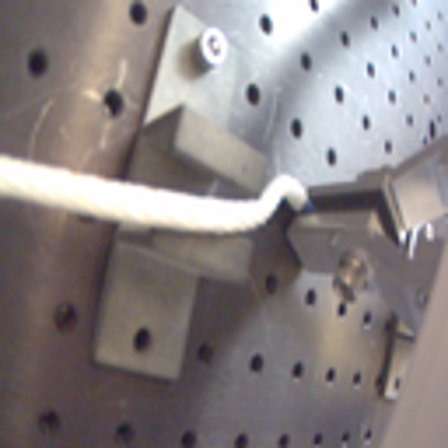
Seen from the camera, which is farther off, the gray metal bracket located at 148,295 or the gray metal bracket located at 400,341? the gray metal bracket located at 400,341
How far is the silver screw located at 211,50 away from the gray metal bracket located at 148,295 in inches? 2.5 inches
